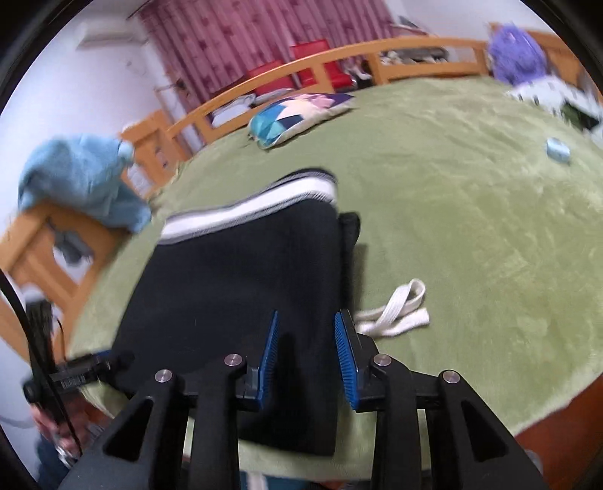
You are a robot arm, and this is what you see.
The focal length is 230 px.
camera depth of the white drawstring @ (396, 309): 16.5 centimetres
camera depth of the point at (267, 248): 19.9 centimetres
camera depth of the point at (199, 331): 18.7 centimetres
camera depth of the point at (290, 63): 78.4 centimetres
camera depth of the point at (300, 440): 10.1 centimetres
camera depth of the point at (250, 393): 6.5 centimetres
